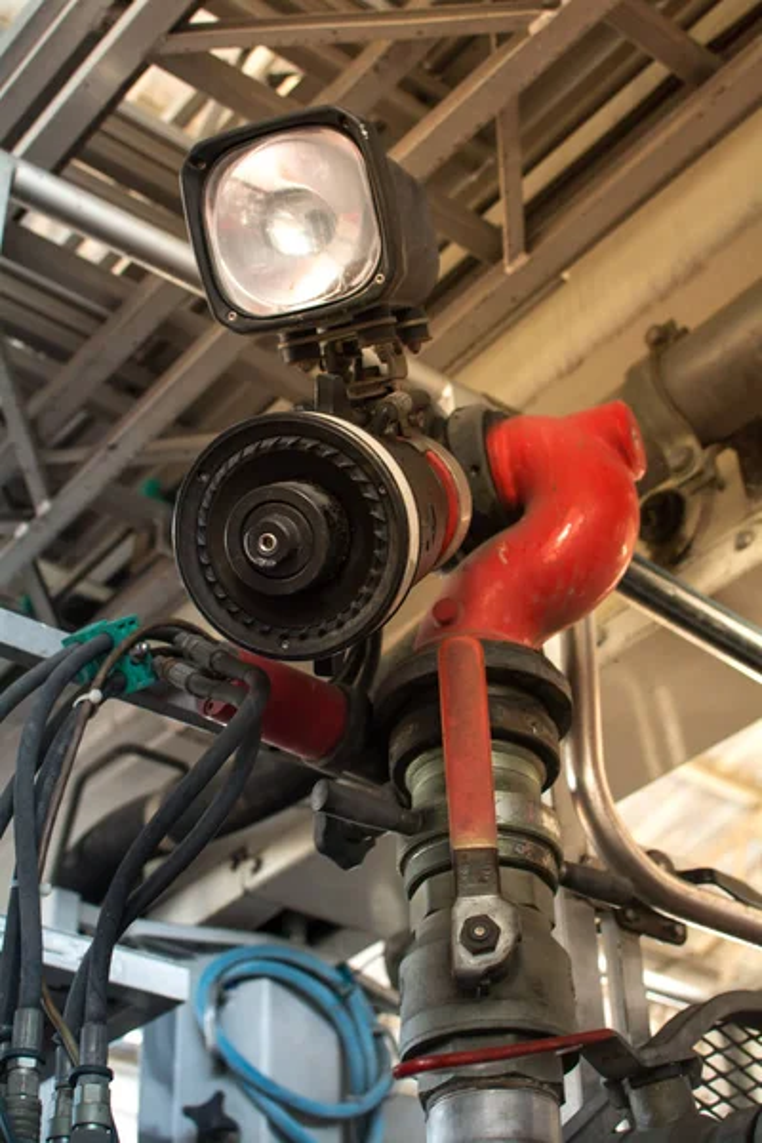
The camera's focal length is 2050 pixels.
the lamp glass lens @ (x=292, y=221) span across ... 0.5 feet
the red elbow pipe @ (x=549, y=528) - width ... 0.4 feet
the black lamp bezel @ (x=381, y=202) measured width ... 0.6 feet
